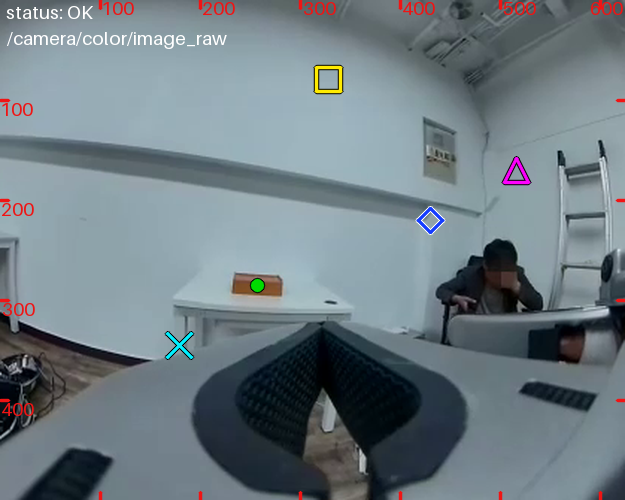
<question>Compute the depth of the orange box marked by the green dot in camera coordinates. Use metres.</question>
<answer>1.2</answer>
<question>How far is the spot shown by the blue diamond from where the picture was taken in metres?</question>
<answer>1.9</answer>
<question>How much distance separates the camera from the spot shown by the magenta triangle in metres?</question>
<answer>1.7</answer>
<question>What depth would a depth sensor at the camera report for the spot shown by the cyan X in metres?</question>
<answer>0.9</answer>
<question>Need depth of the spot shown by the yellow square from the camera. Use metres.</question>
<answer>1.4</answer>
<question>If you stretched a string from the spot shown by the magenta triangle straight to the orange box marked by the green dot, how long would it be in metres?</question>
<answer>2.6</answer>
